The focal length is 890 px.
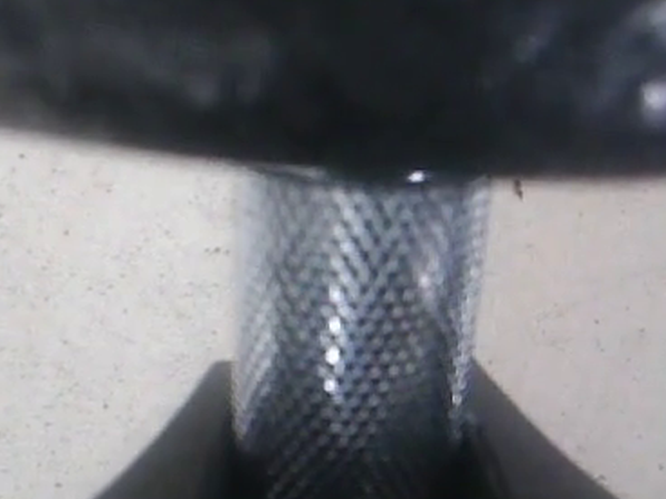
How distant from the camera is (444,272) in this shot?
9.1cm

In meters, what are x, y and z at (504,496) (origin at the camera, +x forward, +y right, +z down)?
(0.084, 0.016, 0.023)

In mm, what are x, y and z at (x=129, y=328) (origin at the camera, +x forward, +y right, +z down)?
(187, -43, 17)

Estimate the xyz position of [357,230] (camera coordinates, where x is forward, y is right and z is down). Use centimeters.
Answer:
(8.7, 0.2, -0.2)

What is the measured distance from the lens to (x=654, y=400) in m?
0.19

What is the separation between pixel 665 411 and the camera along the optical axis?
0.19 metres

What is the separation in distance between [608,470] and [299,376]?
12.1 centimetres

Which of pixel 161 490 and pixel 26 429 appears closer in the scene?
pixel 161 490

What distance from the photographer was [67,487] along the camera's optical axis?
18.3 cm

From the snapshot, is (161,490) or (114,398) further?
(114,398)

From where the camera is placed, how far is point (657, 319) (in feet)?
0.63

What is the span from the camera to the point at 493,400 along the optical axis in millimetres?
107

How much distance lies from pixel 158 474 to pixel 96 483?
0.335 ft

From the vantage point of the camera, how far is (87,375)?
0.610ft

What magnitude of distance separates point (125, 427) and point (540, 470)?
0.378 feet

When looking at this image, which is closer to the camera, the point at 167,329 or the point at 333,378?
the point at 333,378

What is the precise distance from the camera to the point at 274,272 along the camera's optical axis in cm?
9.0

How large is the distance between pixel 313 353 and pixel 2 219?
122 millimetres

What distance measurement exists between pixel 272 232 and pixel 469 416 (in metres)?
0.03

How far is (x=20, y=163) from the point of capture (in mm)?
192

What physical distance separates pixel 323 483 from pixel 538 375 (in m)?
0.11
